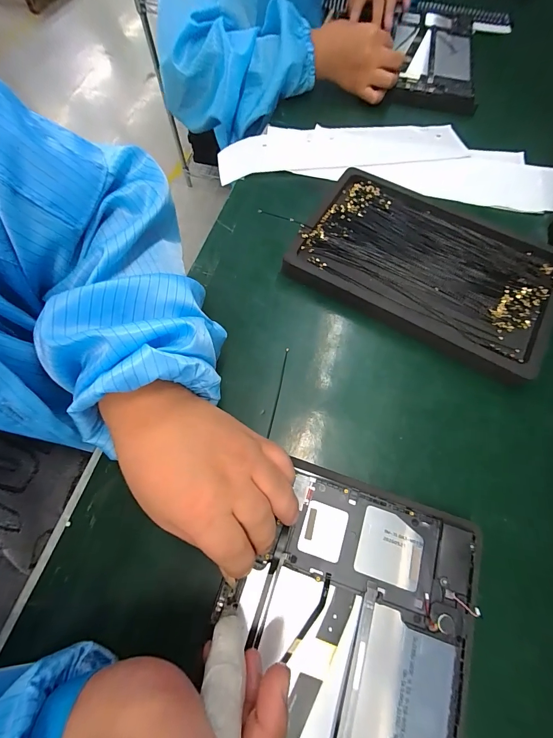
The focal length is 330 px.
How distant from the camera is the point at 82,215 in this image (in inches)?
7.86

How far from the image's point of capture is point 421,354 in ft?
0.964

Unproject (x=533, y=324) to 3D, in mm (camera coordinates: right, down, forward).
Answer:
(238, -40, 295)

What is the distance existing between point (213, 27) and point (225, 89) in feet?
0.205

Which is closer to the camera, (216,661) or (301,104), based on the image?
(216,661)

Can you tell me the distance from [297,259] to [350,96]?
11.73 inches

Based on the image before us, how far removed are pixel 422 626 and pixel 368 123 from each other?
528mm

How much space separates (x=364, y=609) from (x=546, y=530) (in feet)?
0.521

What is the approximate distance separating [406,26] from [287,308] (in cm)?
53.8

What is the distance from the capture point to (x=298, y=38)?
1.319ft

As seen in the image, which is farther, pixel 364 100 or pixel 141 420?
pixel 364 100

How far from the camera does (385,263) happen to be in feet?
1.063

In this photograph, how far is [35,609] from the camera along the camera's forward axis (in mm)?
224

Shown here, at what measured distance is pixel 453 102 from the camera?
432 mm

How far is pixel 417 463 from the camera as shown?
263 mm

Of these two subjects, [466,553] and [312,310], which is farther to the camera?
[312,310]

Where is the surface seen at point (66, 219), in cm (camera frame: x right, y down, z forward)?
(-11.9, -8.5, 19.4)

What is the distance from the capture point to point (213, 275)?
331 mm

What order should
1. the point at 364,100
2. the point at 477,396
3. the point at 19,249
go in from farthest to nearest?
the point at 364,100 > the point at 477,396 > the point at 19,249

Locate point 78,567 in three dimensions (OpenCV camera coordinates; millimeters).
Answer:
(-138, 140, 237)

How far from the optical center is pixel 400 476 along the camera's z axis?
0.259 metres

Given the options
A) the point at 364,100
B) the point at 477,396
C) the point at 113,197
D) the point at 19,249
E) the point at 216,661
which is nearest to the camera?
the point at 216,661
